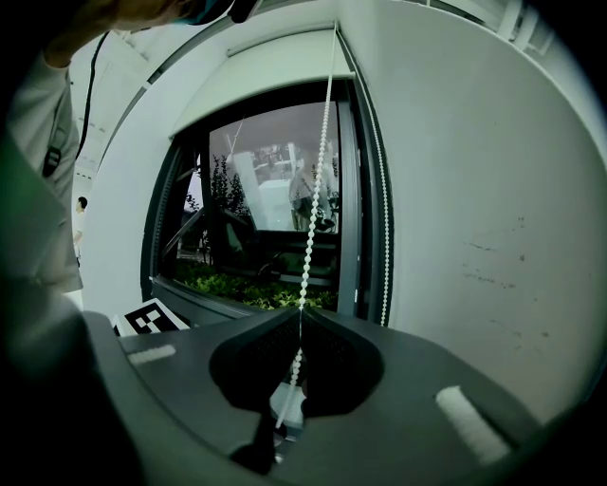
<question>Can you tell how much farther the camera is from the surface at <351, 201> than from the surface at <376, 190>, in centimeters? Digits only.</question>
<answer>4.7</answer>
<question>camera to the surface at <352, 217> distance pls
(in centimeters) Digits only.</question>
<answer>25.8</answer>
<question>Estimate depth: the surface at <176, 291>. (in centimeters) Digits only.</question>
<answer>33.3</answer>
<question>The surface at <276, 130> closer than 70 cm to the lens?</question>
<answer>Yes.</answer>
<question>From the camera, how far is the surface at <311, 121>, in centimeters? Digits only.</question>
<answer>46.1</answer>
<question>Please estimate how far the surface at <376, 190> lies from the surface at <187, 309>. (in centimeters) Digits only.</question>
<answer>55.4</answer>
